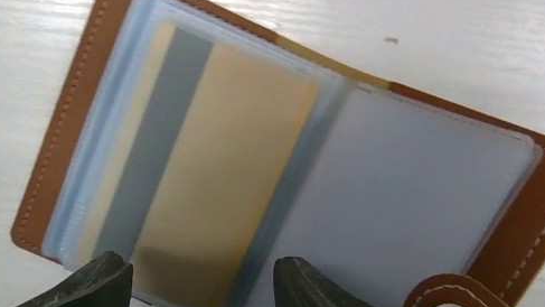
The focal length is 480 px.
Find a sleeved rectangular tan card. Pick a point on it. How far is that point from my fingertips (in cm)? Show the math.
Where the fingertips would meet: pixel (200, 268), depth ≈ 14.9 cm
Sleeved rectangular tan card: pixel (237, 155), depth ≈ 15.8 cm
Ahead = object depth − fingertip depth = 15.8 − 14.9 = 0.9 cm
Right of the fingertips ≈ 1.2 cm
Down from the fingertips ≈ -3.6 cm
Distance = √(ahead² + right² + down²) = √(0.9² + 1.2² + (-3.6)²) = 3.9 cm
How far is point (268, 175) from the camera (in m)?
0.159
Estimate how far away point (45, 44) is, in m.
0.165
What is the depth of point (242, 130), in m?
0.157
